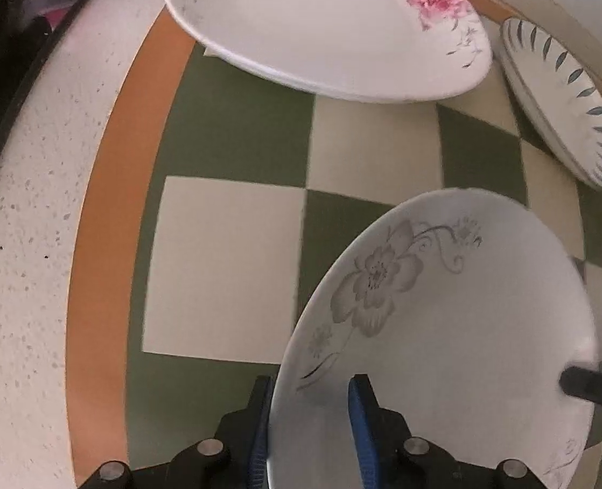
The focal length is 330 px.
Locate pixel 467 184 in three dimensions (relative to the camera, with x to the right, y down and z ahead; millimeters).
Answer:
(97, -38, 176)

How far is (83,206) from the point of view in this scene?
135 millimetres

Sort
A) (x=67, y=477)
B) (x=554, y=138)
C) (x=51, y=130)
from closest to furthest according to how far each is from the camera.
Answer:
(x=67, y=477), (x=51, y=130), (x=554, y=138)

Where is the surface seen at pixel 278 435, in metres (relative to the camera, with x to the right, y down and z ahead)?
(-0.008, 0.061, 0.094)

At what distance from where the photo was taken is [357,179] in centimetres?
16.3

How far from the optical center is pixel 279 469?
9.0 cm

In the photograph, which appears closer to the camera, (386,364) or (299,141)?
(386,364)

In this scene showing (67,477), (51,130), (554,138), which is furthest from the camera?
(554,138)

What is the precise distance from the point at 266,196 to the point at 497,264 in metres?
0.12

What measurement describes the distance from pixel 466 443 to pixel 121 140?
23.3cm

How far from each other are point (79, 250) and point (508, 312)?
0.709ft

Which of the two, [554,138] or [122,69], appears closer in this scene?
[122,69]

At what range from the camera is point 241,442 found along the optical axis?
0.07m

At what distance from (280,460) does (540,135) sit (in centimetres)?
28.2

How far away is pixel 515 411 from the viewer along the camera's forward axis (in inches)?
5.33

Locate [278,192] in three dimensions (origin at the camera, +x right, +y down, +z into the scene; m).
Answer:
(-0.010, -0.025, 0.154)

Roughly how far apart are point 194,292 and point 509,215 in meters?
0.15

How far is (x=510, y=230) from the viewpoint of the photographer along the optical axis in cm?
14.4

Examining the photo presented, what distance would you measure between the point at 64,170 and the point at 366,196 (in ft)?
0.52

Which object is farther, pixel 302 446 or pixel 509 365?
pixel 509 365

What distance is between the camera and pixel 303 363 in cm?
10.7

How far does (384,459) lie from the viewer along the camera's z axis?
67 millimetres

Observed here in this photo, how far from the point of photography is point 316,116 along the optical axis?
16.8 cm
